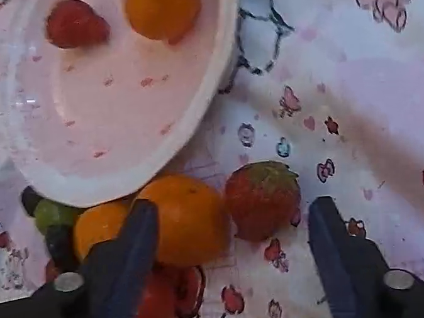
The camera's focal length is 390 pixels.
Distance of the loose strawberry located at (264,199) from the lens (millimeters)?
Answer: 146 millimeters.
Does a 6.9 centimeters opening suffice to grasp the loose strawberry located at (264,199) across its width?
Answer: Yes.
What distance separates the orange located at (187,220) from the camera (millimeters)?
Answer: 157 millimeters.
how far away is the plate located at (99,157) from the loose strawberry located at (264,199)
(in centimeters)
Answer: 11.8 centimeters.
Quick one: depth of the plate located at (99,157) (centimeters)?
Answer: 22.1 centimeters.
